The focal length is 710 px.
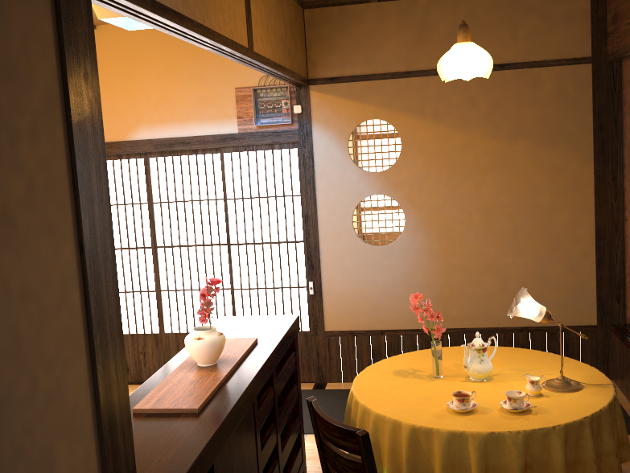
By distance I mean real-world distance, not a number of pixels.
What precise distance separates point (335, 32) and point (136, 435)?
3873mm

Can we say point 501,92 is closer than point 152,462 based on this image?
No

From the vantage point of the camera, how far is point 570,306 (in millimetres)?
5576

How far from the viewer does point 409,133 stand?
18.3 ft

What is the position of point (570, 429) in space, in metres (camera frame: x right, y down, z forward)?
(1.11, 0.84, 3.13)

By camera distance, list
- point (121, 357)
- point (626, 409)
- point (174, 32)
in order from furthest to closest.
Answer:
point (626, 409) → point (174, 32) → point (121, 357)

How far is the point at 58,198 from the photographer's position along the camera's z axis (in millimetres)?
1762

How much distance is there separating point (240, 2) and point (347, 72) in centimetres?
207

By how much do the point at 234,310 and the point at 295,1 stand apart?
254cm

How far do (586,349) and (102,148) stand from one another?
4.66 metres

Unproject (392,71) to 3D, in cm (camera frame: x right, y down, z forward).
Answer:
(60, -129, 554)

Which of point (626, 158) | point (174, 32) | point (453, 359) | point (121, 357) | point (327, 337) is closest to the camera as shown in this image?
point (121, 357)

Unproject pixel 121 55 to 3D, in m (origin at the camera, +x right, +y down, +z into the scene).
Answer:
(-1.59, -1.49, 5.85)

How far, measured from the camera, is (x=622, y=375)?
5.30m

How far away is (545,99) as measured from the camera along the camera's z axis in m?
5.40

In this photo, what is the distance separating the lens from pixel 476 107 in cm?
548

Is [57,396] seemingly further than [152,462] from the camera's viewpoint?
No

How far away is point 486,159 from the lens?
5.52 meters

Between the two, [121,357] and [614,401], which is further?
[614,401]

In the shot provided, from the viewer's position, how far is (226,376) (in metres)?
3.14

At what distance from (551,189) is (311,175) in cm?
186

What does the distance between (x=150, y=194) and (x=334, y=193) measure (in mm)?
1576

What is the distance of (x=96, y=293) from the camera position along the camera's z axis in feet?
6.28
